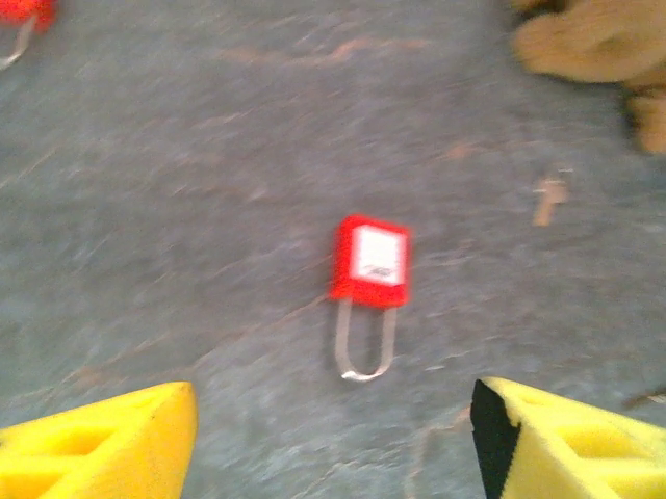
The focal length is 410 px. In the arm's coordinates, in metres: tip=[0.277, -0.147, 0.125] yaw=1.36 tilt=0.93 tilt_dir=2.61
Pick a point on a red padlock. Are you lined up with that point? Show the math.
Red padlock: pixel (372, 260)
Where the gripper would land if lowered straight down: (242, 415)
Gap right in the picture ~ 0.060 m
Gap up in the picture ~ 0.077 m
Picture right, in the arm's axes = (cos(yaw), sin(yaw)) = (cos(1.36), sin(1.36)) = (0.209, 0.978)
Picture up, in the arm's axes = (-sin(yaw), cos(yaw)) = (-0.978, 0.209)
Move = gap right * picture right + gap up * picture up = 0.060 * (0.209, 0.978) + 0.077 * (-0.978, 0.209) = (-0.063, 0.075) m
Target = tip + move = (0.277, -0.147) + (-0.063, 0.075) = (0.214, -0.072) m
Length of the move = sqrt((-0.063)**2 + 0.075**2) = 0.098 m
Lined up (within 0.02 m)? 0.098 >= 0.02, so no
